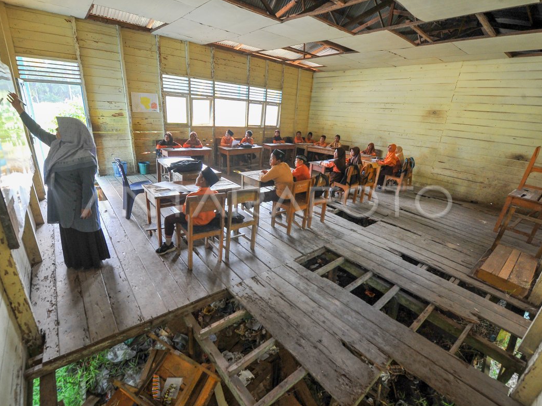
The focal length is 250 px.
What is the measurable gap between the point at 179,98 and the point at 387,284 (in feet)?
22.4

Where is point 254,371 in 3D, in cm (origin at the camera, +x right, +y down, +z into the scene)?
(-16, 159, 241)

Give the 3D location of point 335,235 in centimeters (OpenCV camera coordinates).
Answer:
(101, 50, 400)

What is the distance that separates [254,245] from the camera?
11.2 feet

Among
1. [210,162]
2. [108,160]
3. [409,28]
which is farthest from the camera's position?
[210,162]

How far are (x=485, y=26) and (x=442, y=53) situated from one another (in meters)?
1.88

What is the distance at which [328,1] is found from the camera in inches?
164

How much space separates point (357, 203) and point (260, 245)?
9.55 ft

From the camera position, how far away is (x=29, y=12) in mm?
4720

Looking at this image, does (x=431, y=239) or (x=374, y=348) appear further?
(x=431, y=239)

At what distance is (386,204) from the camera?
5.63 metres

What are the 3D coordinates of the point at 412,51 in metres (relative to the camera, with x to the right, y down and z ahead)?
(3.25, -3.48, 5.91)

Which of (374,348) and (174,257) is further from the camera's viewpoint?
(174,257)

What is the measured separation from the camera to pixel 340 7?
380cm

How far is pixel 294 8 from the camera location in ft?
14.6

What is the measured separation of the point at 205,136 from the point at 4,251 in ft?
21.7

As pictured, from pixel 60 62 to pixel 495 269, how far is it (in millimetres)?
8241

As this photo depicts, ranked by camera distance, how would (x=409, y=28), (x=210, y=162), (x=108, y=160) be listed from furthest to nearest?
1. (x=210, y=162)
2. (x=108, y=160)
3. (x=409, y=28)

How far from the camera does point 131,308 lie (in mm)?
2281

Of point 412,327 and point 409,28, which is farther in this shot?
point 409,28

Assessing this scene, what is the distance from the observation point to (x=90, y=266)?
275 cm

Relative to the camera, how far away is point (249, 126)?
29.3 feet

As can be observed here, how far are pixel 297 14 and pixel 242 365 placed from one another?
4987 millimetres
